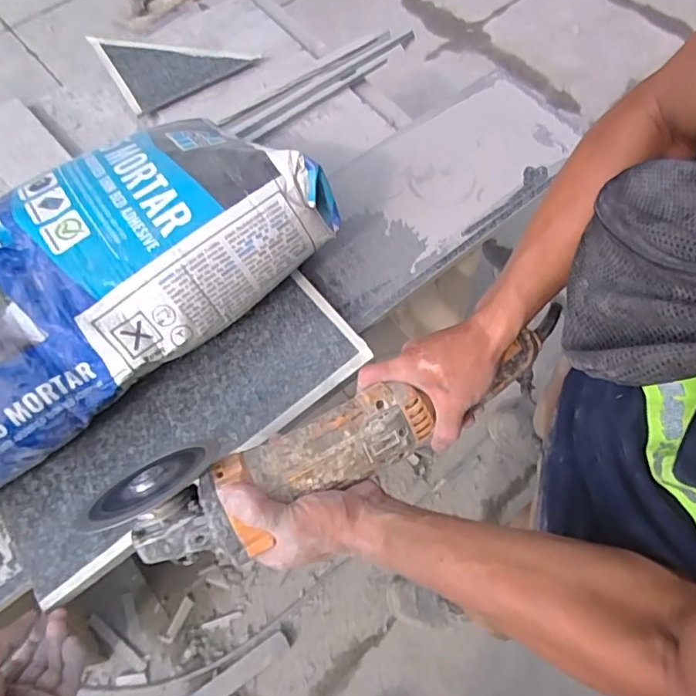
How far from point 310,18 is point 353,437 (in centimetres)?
194.1

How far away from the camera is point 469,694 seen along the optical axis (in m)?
1.153

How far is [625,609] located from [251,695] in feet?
3.387

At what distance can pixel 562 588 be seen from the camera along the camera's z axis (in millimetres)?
356

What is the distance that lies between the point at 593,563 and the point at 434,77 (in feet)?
5.745

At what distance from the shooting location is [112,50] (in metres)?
0.842

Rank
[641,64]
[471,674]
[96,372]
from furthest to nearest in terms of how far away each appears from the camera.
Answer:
[641,64] > [471,674] > [96,372]

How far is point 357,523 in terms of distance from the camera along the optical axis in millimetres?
424

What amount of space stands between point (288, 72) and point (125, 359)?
523 mm

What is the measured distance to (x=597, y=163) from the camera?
40.6cm

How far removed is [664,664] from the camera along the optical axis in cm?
30.7

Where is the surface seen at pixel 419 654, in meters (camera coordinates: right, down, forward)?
(0.153, 0.629, 1.183)

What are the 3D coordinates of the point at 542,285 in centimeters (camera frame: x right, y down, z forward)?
(16.0, -5.2, 43.5)

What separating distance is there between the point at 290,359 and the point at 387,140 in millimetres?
345

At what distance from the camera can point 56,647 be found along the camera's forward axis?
50.7cm

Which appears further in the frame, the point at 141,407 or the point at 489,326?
the point at 141,407

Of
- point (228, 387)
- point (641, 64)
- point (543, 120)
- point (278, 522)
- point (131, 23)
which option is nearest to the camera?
point (278, 522)

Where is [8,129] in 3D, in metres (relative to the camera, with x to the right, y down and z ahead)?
(-0.484, -0.318, 0.817)

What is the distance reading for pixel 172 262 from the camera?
522 millimetres

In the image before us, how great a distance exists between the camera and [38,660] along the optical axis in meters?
0.515

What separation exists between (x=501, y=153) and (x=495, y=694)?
106.2 centimetres

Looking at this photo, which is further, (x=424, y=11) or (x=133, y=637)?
(x=424, y=11)

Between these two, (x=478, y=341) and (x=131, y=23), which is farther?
(x=131, y=23)
